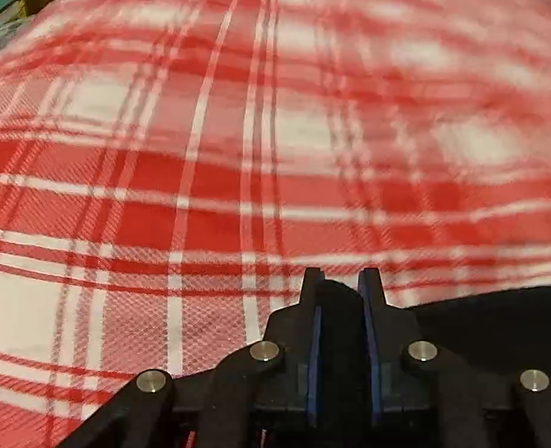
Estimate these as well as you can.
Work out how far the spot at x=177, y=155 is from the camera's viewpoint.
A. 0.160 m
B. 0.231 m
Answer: B. 0.231 m
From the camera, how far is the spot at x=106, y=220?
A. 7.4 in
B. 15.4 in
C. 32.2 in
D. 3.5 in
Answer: A. 7.4 in
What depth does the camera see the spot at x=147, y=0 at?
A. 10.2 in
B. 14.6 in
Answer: B. 14.6 in
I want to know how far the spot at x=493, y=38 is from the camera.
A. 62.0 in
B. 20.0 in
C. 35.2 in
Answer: B. 20.0 in
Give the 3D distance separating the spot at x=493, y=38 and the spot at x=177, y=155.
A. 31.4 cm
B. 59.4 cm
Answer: B. 59.4 cm
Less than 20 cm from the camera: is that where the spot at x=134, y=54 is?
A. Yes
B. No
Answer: B. No
